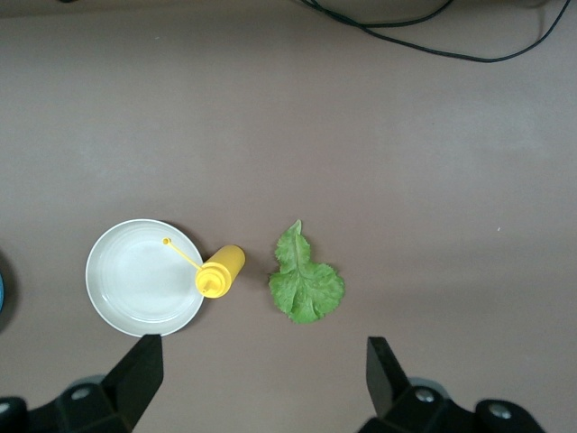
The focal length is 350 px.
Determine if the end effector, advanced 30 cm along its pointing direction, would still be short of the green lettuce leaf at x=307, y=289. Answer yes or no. yes
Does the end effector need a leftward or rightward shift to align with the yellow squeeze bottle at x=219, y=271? left
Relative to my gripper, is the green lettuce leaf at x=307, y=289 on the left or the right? right
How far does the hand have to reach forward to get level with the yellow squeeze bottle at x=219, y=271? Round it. approx. 28 cm
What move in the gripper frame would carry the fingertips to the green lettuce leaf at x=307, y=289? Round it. right 4 cm / down 10 cm / forward 40 cm
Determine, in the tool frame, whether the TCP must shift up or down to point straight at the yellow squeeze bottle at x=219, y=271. down
